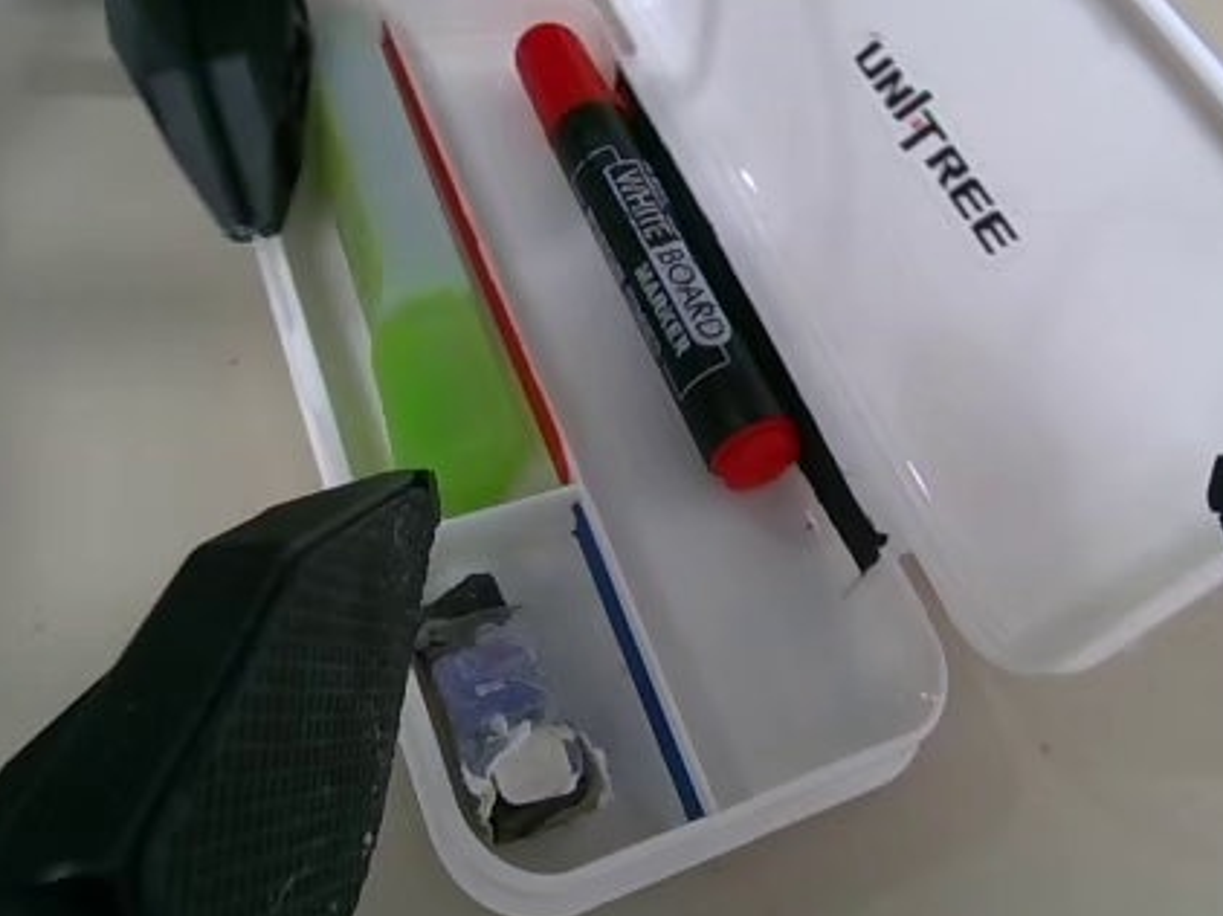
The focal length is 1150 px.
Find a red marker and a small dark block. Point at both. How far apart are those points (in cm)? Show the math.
Red marker: at (650, 256), depth ≈ 22.6 cm
Small dark block: at (514, 720), depth ≈ 17.7 cm
Gap in the image plane ≈ 8.0 cm
Depth gap = 22.6 - 17.7 = 4.9 cm
Total distance = sqrt(gap in the image plane^2 + depth gap^2) = sqrt(8.0^2 + 4.9^2) = 9.4 cm
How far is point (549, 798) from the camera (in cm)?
17.1
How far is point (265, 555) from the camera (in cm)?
7.4
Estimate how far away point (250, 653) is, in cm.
6.6
